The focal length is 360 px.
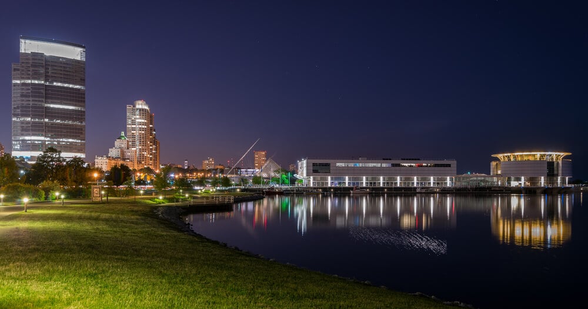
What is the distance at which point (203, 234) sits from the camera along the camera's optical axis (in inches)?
1566

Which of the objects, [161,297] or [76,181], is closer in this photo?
[161,297]

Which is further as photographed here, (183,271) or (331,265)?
(331,265)

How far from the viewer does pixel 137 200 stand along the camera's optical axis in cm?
5834

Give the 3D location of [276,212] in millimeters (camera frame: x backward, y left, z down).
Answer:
(-68438, 3406, 11055)

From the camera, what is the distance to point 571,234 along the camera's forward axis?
44.3 m

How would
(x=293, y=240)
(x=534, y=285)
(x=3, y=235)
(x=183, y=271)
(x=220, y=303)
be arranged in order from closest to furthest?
(x=220, y=303), (x=183, y=271), (x=3, y=235), (x=534, y=285), (x=293, y=240)

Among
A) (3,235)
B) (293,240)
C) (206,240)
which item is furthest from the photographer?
(293,240)

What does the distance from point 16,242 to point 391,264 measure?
907 inches

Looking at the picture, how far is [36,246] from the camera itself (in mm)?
16484

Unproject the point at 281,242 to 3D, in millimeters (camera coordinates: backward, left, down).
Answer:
(-37219, 1306, 9048)

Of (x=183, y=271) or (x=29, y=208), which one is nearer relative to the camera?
(x=183, y=271)

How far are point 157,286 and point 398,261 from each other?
21.0 meters

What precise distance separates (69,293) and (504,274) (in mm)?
26054

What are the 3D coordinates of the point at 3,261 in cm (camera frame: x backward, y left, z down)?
(-1348, 1088, 400)

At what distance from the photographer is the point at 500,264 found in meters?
28.1

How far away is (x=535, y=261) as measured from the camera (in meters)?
29.3

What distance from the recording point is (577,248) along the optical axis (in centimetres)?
3572

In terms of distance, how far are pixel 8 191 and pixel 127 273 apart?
48.2m

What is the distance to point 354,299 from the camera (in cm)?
1252

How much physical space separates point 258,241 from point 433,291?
20324 millimetres

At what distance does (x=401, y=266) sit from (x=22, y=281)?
2272 cm

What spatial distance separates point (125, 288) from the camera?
36.9 feet
